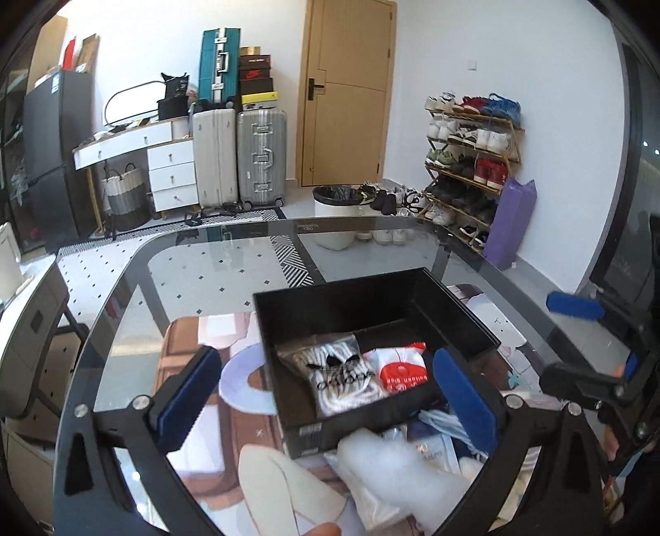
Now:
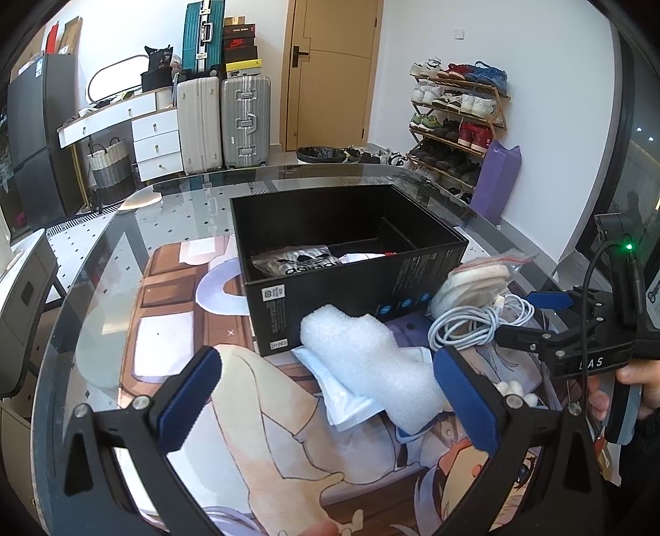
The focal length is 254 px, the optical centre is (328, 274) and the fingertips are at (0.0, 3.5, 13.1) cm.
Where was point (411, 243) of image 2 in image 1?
[442, 334]
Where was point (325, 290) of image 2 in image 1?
[360, 421]
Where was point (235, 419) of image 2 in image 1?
[269, 517]
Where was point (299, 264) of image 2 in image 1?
[329, 372]
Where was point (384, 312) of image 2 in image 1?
[411, 415]
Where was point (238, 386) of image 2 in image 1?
[270, 487]
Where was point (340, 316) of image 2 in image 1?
[372, 438]
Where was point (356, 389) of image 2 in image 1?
[387, 499]
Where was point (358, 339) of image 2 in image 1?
[389, 459]
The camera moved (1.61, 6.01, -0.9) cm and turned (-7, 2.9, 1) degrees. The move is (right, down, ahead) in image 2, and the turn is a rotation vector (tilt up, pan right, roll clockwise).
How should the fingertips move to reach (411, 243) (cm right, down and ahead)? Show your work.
Same point in image 1: (442, 334)
Lens distortion: too large to triangulate
Depth by eye ≈ 25.3 cm
Right of the camera ≈ 8.6 cm
Down from the camera ≈ -3.2 cm
Offset = (right, down, depth) - fingertips = (8.6, -3.2, 25.3) - (0.0, 3.5, 13.1) = (8.6, -6.7, 12.2) cm
Would the fingertips close on that exact spot? no
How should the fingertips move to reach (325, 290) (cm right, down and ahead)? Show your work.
Same point in image 1: (360, 421)
Lens distortion: too large to triangulate
Depth by eye ≈ 15.4 cm
Right of the camera = (x - centre x) × depth / focal length = (325 - 328) × 15.4 / 254 = -0.2 cm
Down from the camera = (y - centre y) × depth / focal length = (290 - 274) × 15.4 / 254 = 1.0 cm
Offset = (right, down, depth) - fingertips = (-0.2, 1.0, 15.4) - (0.0, 3.5, 13.1) = (-0.2, -2.5, 2.3) cm
Would the fingertips close on that exact spot? no
